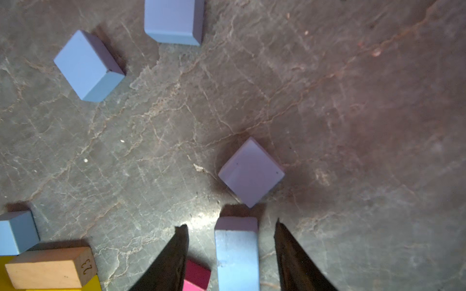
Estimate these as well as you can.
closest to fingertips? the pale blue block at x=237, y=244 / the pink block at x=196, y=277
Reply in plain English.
That would be the pale blue block.

